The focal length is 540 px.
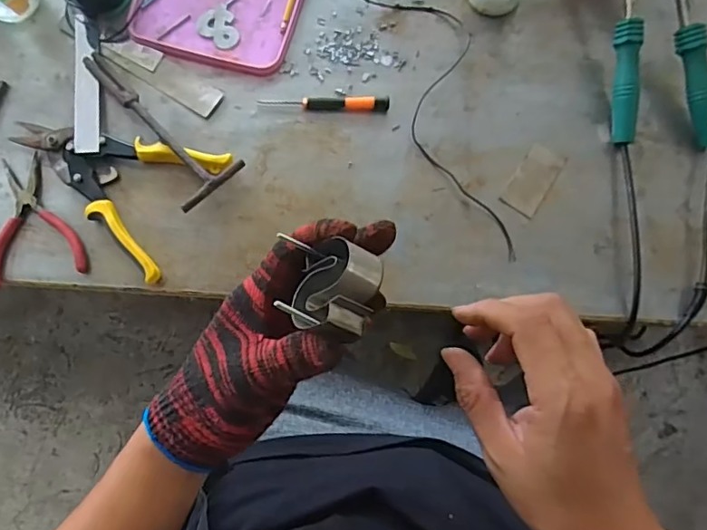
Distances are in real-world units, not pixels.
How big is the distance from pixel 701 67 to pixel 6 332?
1.40m

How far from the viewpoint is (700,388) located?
136.6cm

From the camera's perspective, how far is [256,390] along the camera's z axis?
299 mm

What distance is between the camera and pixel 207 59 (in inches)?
23.71

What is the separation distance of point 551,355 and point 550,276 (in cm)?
31.4

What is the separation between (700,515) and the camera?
51.32 inches

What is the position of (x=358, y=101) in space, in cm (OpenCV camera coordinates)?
(0.4, -18.1, 59.8)

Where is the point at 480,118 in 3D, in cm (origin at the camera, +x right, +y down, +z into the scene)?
(13.8, -16.2, 61.4)

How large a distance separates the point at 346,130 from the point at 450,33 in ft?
0.55

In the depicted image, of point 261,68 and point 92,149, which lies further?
point 261,68

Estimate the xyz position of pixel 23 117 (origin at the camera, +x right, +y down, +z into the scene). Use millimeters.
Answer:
(-376, -169, 577)

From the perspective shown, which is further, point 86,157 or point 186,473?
point 86,157

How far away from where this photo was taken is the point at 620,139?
61.3 centimetres

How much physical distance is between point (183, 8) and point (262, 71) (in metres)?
0.12

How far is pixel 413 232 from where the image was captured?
58.5cm

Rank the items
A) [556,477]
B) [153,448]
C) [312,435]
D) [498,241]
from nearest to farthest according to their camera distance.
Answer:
[556,477] → [153,448] → [312,435] → [498,241]

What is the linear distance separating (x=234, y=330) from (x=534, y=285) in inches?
14.28

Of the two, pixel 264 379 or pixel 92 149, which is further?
pixel 92 149

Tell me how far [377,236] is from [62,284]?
0.39 m

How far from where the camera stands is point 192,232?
22.03 inches

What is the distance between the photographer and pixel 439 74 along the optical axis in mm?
618

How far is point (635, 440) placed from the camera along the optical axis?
1.34 m

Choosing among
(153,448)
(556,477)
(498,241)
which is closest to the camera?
(556,477)
